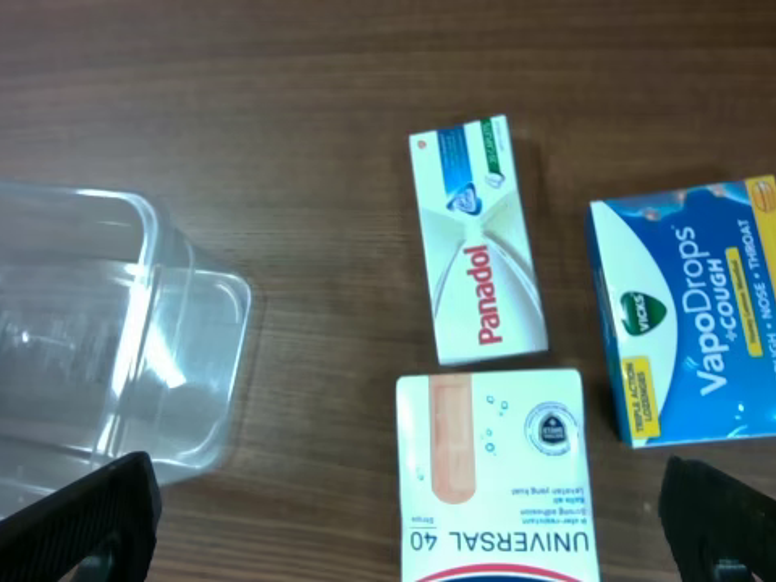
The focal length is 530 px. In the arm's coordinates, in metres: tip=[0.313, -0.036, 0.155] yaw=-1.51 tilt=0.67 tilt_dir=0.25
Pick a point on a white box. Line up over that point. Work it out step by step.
White box: pixel (487, 309)
Where the gripper would land: (469, 442)
Gap right in the picture ≈ 0.009 m
Gap up in the picture ≈ 0.061 m
Picture right, in the arm's axes = (cos(yaw), sin(yaw)) = (cos(-1.51), sin(-1.51)) = (0.061, -0.998)
Picture up, in the arm's axes = (-sin(yaw), cos(yaw)) = (0.998, 0.061)
Move = gap right × picture right + gap up × picture up = 0.009 × (0.061, -0.998) + 0.061 × (0.998, 0.061) = (0.061, -0.005) m
Target = tip + move = (0.313, -0.036) + (0.061, -0.005) = (0.374, -0.041) m
Length of the move = √(0.061² + (-0.005)²) = 0.061 m
Lined up already (within 0.02 m)? 0.061 ≥ 0.02, so no
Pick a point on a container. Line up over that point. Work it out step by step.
Container: pixel (92, 379)
Where the gripper would land: (469, 442)
Gap right in the picture ≈ -0.220 m
Gap up in the picture ≈ 0.029 m
Picture right, in the arm's axes = (cos(yaw), sin(yaw)) = (cos(-1.51), sin(-1.51)) = (0.061, -0.998)
Picture up, in the arm's axes = (-sin(yaw), cos(yaw)) = (0.998, 0.061)
Move = gap right × picture right + gap up × picture up = -0.220 × (0.061, -0.998) + 0.029 × (0.998, 0.061) = (0.016, 0.221) m
Target = tip + move = (0.313, -0.036) + (0.016, 0.221) = (0.329, 0.185) m
Length of the move = √(0.016² + 0.221²) = 0.222 m
Lined up already (within 0.02 m)? 0.222 ≥ 0.02, so no
